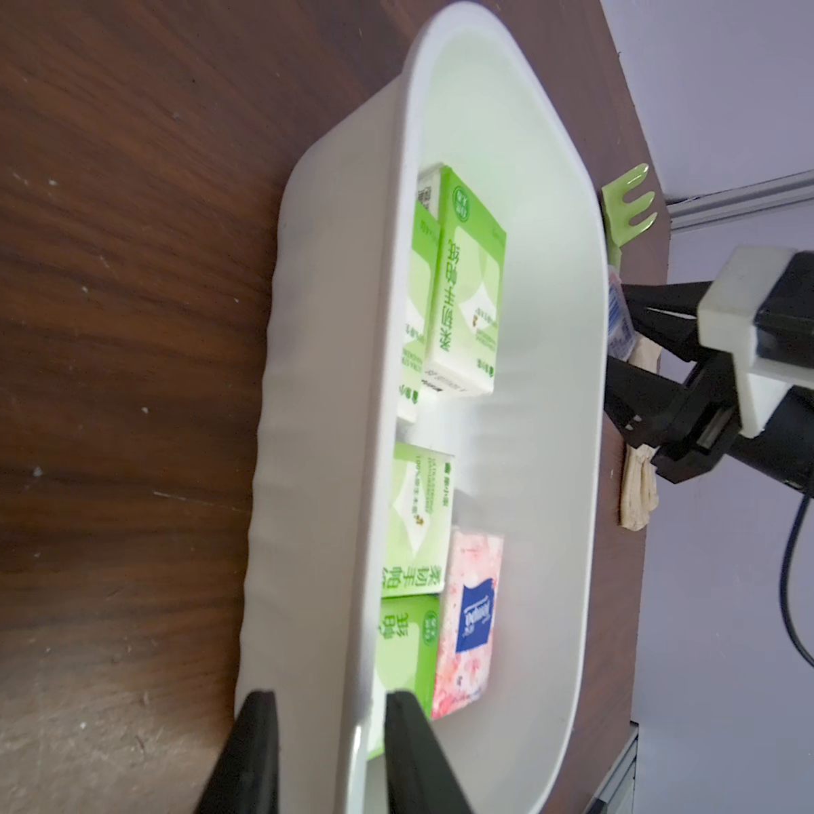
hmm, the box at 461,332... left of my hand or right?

Should be right.

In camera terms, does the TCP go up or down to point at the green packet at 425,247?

Up in the wrist-cam view.

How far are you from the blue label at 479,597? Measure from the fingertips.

roughly 13.0 cm

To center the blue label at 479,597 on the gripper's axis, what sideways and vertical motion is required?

It's 6.3 cm right and 6.8 cm down in the gripper's frame.

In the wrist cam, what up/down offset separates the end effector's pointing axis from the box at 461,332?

A correction of 3.9 cm up.

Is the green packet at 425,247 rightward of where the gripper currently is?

Yep

